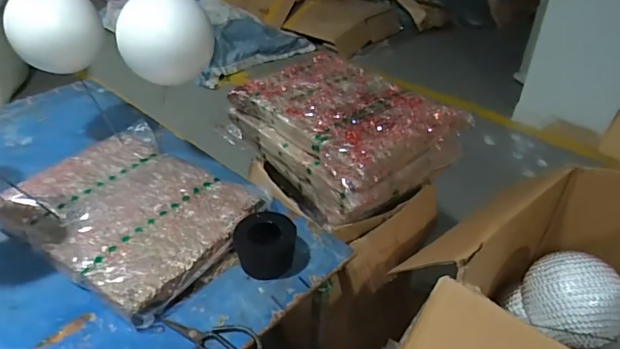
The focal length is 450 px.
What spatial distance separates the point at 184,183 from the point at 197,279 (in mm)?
264

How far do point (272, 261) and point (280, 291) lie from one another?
5.6 cm

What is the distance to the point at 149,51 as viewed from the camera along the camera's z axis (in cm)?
94.8

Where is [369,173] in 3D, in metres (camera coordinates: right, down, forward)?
(0.128, -0.003, 0.961)

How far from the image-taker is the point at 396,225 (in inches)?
43.91

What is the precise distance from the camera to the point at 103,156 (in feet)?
3.669

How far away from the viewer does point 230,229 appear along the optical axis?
0.894 metres

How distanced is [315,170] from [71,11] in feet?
2.307

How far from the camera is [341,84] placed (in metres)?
1.263

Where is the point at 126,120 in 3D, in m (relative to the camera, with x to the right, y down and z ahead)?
(-0.538, -0.160, 1.315)

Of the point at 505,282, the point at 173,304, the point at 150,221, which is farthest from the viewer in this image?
the point at 505,282

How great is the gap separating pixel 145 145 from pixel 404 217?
2.309 feet

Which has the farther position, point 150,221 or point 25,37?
point 25,37

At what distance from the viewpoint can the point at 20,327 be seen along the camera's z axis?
778 mm

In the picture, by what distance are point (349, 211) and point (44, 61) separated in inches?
31.81

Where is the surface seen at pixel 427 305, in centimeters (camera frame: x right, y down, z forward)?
(22.2, 24.6, 84.3)

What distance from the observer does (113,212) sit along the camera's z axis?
939mm

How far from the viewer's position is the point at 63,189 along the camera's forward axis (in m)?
1.012

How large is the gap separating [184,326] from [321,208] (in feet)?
1.393

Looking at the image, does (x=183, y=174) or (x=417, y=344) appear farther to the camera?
(x=183, y=174)

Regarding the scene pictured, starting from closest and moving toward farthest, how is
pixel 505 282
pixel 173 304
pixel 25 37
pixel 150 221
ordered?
pixel 173 304
pixel 150 221
pixel 25 37
pixel 505 282

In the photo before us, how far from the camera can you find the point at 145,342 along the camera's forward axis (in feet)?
2.436
